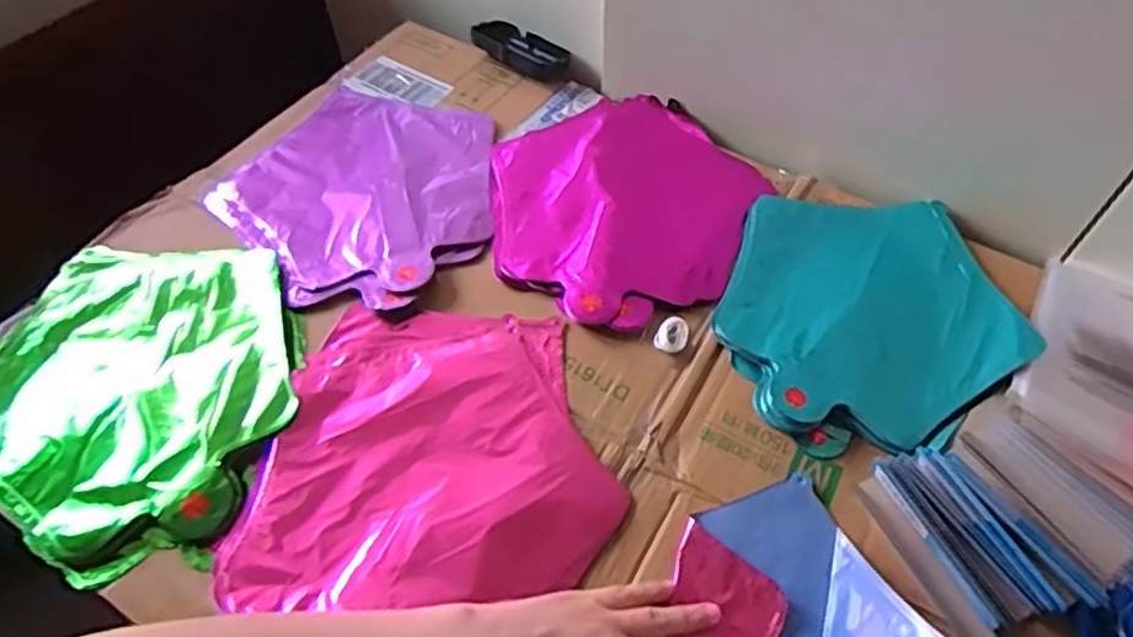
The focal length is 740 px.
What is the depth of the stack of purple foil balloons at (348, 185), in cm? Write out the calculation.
Edges: (203, 199), (490, 198)
True size ≈ 25.4 cm
Size in the image = √((490 - 203)² + (199 - 198)²) = 287 px
Distance = focal length × true size / size in the image = 740 × 25.4 / 287 = 65.5 cm
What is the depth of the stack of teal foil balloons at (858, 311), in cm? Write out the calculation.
Edges: (713, 329), (1039, 332)
True size ≈ 25.6 cm
Size in the image = √((1039 - 713)² + (332 - 329)²) = 326 px
Distance = focal length × true size / size in the image = 740 × 25.6 / 326 = 58.1 cm
